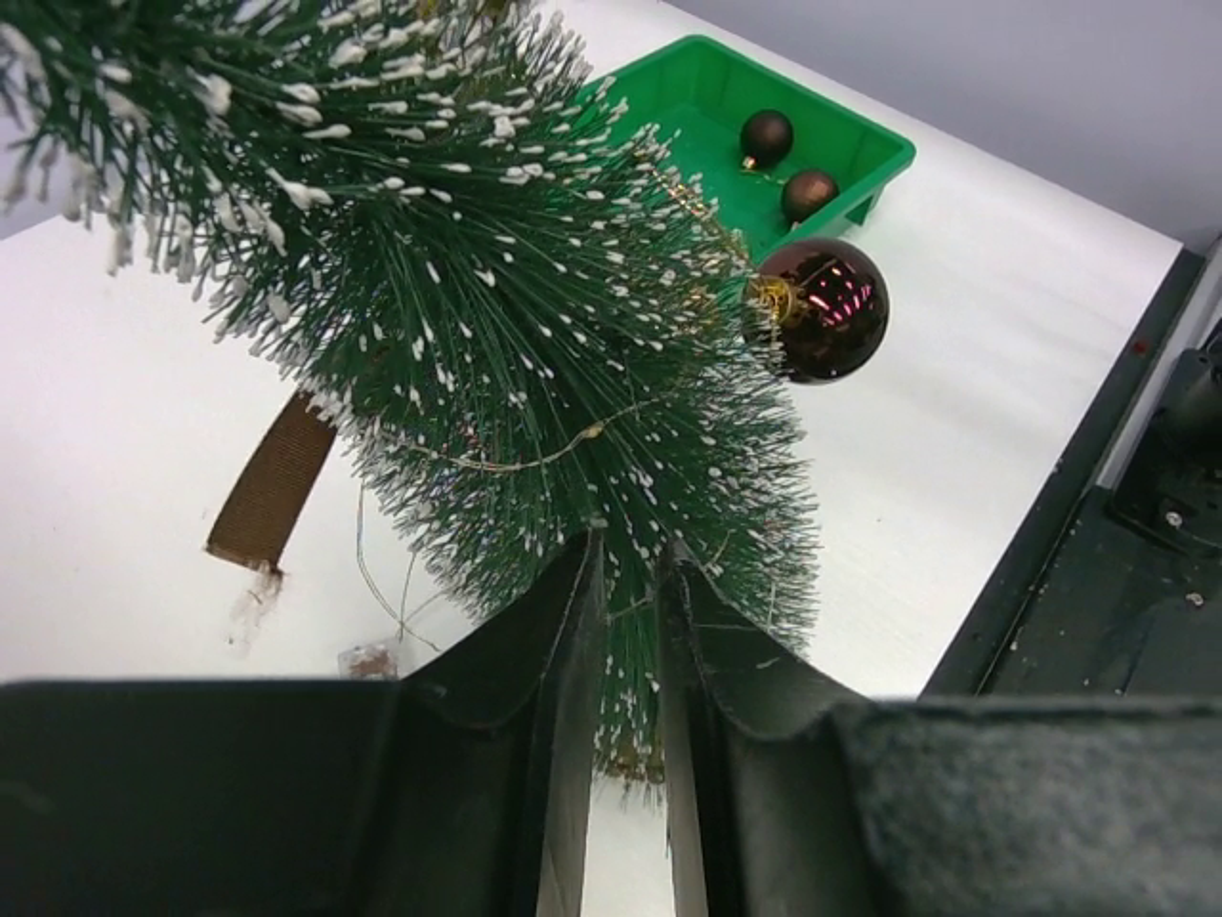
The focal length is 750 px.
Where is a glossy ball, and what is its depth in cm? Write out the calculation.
Pixel: (766, 138)
Edges: (766, 109), (766, 167)
Size in pixels = 167 - 109 = 58 px
True size: about 4.8 cm
Distance = focal length * true size / size in pixels = 750 * 4.8 / 58 = 62.1 cm
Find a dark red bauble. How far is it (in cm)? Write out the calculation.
Pixel: (816, 295)
Edges: (817, 239), (817, 383)
Size in pixels = 383 - 239 = 144 px
True size: about 3.5 cm
Distance = focal length * true size / size in pixels = 750 * 3.5 / 144 = 18.2 cm
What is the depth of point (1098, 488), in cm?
50.2
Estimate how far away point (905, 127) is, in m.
0.750
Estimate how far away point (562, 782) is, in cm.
7.6
